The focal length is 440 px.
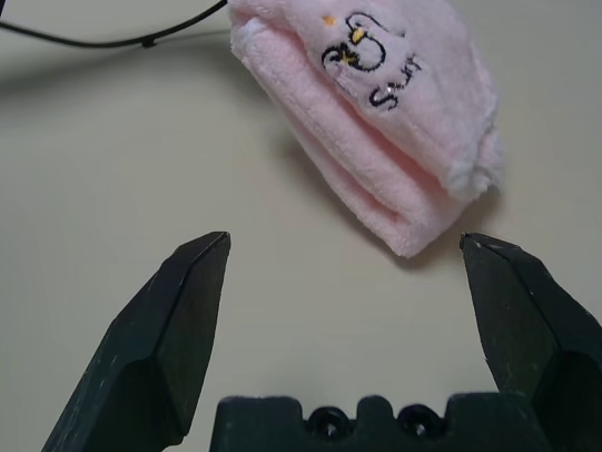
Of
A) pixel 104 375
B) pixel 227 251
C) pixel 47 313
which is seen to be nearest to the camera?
pixel 104 375

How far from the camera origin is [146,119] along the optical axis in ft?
0.961

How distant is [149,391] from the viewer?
0.264ft

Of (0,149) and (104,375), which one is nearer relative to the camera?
(104,375)

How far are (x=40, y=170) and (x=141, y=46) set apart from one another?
16.6 cm

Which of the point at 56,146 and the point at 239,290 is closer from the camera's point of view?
the point at 239,290

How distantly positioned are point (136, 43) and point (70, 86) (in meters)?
0.079

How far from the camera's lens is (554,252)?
23.3 centimetres

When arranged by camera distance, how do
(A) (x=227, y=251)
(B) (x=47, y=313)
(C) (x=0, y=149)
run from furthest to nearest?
(C) (x=0, y=149), (B) (x=47, y=313), (A) (x=227, y=251)

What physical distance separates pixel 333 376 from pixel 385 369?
0.073 feet

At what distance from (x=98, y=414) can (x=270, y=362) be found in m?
0.121

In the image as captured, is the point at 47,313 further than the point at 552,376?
Yes

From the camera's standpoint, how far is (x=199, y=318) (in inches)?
4.02

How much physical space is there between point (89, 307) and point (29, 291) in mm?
31

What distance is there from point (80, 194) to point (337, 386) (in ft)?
0.564

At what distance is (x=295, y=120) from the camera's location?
22.9 cm

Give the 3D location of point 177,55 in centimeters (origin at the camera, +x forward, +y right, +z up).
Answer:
(35.8, -10.3, 14.2)

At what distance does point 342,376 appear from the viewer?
0.593ft

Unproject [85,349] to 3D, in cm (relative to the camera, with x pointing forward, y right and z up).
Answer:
(18.2, -8.9, -5.1)

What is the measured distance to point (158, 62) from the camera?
347mm

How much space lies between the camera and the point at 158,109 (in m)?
0.302

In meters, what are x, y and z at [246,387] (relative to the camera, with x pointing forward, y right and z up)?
(0.175, -0.022, -0.064)

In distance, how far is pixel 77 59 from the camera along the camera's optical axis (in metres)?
0.344
